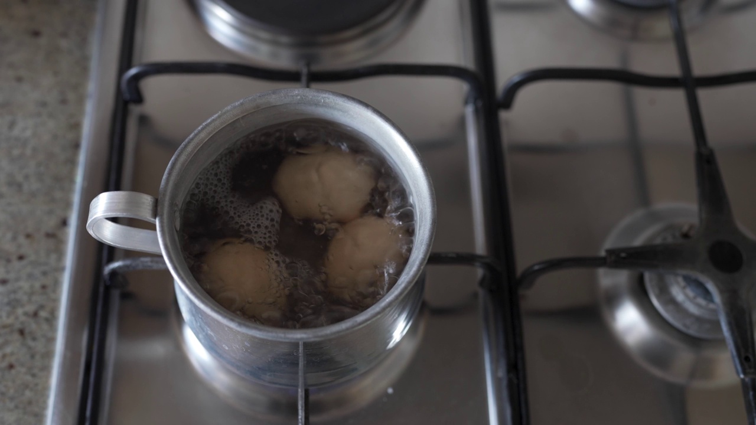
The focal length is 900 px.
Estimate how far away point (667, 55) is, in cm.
62.5
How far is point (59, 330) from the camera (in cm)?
52.7
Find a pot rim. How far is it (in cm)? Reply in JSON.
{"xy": [279, 100], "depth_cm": 46.8}
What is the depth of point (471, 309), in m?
0.549
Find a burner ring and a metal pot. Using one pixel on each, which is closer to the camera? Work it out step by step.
Burner ring: pixel (652, 319), depth ≈ 54.5 cm
Metal pot: pixel (235, 330), depth ≈ 44.9 cm
Depths: 44.9 < 54.5
Closer: metal pot
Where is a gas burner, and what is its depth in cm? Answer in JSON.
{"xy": [286, 398], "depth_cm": 52.1}
